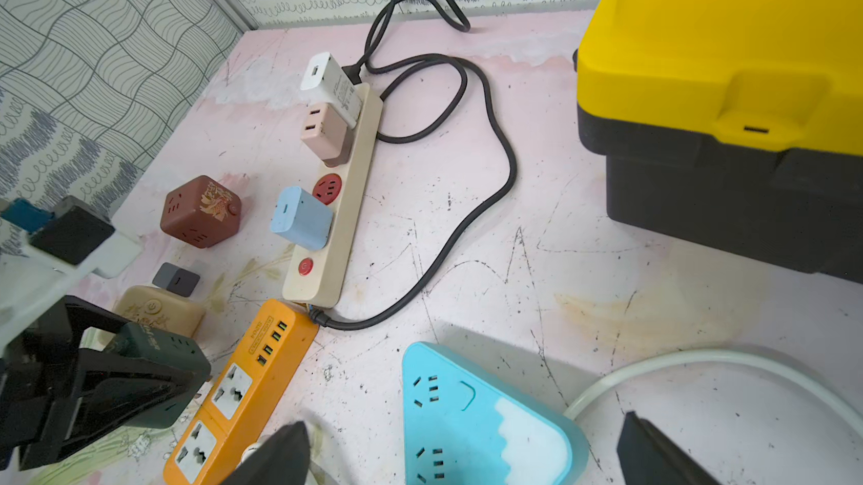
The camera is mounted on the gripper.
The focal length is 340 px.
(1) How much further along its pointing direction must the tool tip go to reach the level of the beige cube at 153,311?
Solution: Roughly 21.6 centimetres.
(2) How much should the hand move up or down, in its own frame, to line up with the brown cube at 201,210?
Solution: It's 5.5 centimetres down in the gripper's frame.
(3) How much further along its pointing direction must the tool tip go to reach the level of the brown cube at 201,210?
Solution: Roughly 30.2 centimetres.
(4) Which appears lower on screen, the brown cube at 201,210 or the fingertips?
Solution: In the photo, the fingertips appear lower than the brown cube at 201,210.
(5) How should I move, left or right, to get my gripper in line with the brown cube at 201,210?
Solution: Hmm, left.
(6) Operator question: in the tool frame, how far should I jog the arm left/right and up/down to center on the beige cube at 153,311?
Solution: Move 30.9 centimetres left and 12.2 centimetres down.
